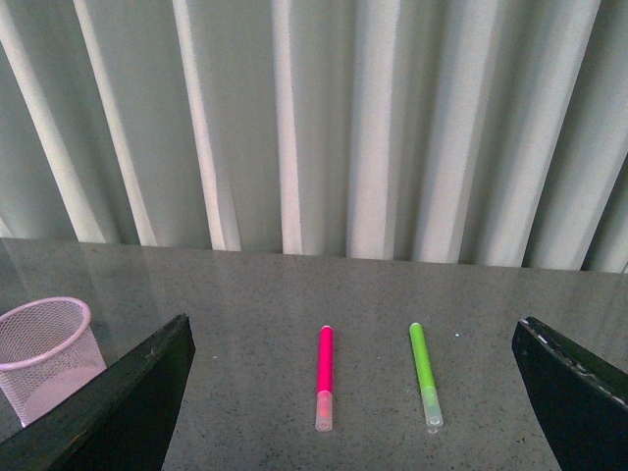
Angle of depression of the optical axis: 28 degrees
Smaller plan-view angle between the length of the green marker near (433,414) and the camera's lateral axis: 86 degrees
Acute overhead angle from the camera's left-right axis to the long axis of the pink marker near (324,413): 88 degrees
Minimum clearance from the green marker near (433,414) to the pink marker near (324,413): 9.0 cm
